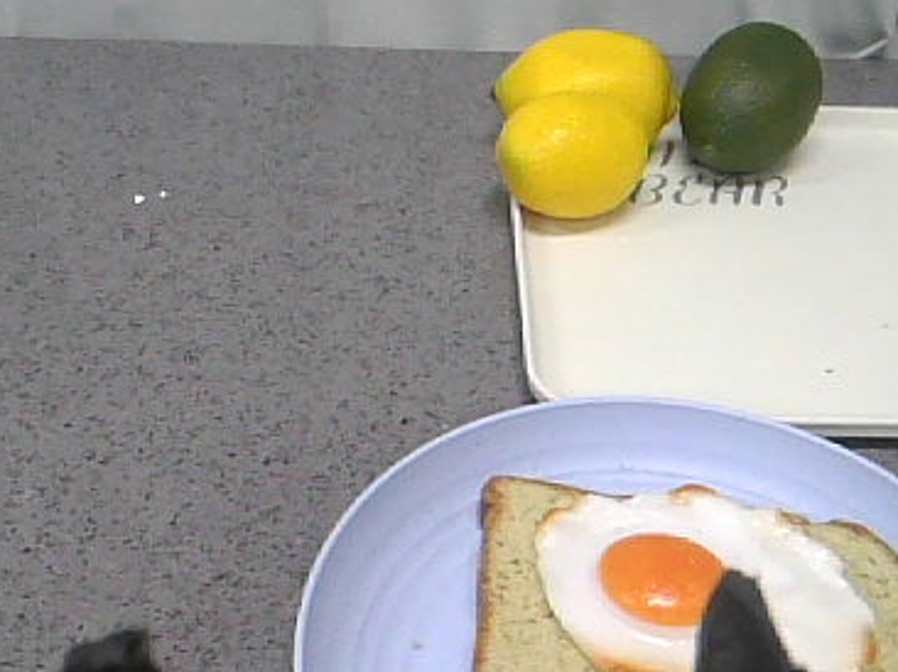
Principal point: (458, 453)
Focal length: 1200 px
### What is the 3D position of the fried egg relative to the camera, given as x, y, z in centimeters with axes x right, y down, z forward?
5.3, 3.5, 36.5

